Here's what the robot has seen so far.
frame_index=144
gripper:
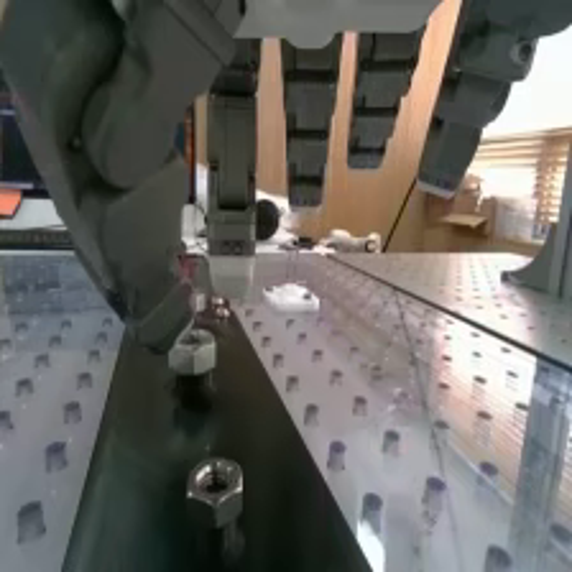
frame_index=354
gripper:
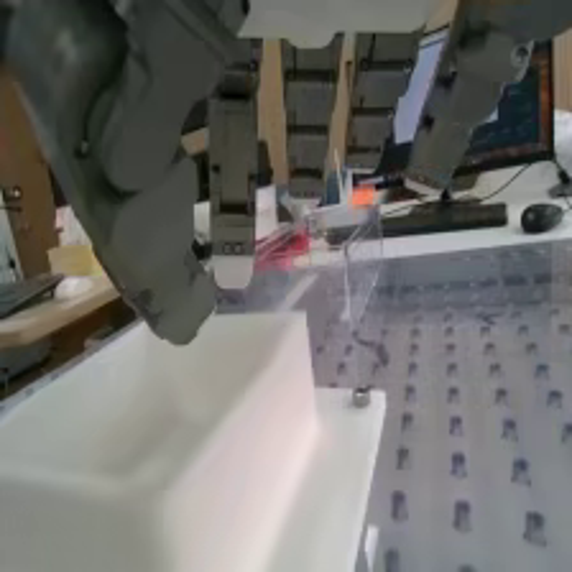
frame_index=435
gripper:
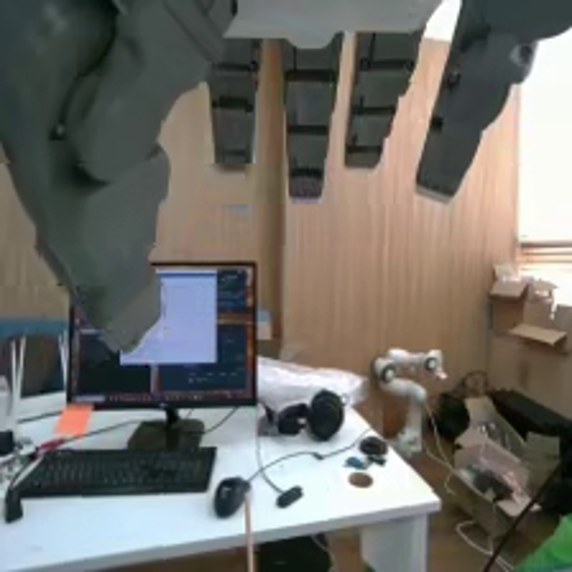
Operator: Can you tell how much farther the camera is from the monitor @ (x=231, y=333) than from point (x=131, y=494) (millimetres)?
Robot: 243 millimeters
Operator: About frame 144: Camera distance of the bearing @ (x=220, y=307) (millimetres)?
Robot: 244 millimeters
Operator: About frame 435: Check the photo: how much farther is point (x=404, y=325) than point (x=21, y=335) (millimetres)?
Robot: 592 millimeters
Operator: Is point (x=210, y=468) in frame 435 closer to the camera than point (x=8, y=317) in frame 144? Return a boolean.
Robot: False
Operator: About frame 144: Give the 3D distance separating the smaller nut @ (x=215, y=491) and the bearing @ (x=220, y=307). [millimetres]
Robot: 164 millimeters
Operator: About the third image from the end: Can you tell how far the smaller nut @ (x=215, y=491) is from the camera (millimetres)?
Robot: 85 millimeters
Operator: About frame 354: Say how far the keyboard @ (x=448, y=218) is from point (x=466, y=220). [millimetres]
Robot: 63 millimeters
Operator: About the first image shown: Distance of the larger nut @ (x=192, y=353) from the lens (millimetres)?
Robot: 137 millimeters
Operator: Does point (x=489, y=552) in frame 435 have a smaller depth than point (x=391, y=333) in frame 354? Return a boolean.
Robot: False
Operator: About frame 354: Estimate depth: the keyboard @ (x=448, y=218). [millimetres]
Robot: 883 millimeters
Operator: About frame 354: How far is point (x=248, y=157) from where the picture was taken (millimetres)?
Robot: 130 millimeters
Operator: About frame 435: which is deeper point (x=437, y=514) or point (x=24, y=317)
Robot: Point (x=24, y=317)
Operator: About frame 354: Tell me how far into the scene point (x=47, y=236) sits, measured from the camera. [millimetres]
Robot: 2510 millimeters
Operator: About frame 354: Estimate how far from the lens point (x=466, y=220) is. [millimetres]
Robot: 823 millimeters
